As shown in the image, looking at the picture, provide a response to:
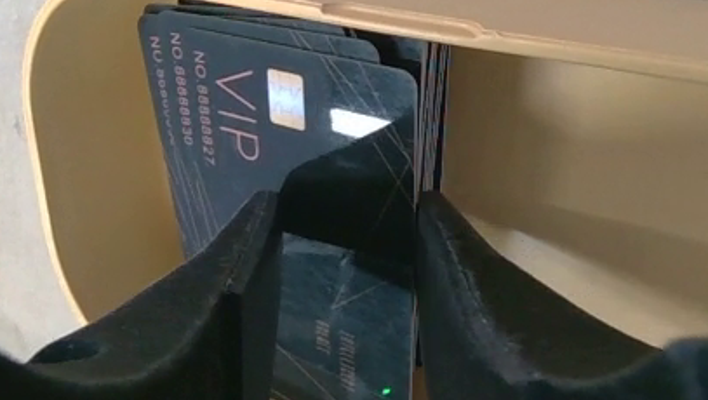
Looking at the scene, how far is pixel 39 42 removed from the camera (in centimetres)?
15.0

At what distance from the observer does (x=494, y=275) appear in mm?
100

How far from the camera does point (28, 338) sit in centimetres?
30.8

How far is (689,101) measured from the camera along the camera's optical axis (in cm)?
12.4

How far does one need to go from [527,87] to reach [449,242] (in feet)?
0.14

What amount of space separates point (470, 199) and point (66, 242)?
0.308 ft

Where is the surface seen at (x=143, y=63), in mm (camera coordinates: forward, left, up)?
(166, 47, 30)

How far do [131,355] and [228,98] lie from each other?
0.261ft

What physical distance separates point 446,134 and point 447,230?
0.04m

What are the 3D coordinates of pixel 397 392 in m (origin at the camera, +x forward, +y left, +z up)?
(0.156, -0.009, -0.038)

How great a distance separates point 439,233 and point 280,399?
74 mm

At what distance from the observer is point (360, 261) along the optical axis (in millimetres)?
145

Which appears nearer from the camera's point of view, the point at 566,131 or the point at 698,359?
the point at 698,359

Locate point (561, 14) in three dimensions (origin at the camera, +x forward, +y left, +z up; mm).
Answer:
(104, -29, 26)

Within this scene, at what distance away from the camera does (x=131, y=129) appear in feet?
0.58

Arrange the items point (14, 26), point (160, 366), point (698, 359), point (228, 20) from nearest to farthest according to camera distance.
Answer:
point (698, 359) → point (160, 366) → point (228, 20) → point (14, 26)

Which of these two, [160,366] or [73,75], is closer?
[160,366]

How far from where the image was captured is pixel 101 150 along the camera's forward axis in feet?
0.57

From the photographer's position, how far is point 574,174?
0.464 ft

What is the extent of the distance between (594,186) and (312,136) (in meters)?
0.05

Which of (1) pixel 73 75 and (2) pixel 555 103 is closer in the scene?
(2) pixel 555 103

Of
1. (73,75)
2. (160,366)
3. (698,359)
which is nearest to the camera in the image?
(698,359)

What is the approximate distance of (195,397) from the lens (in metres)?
0.06
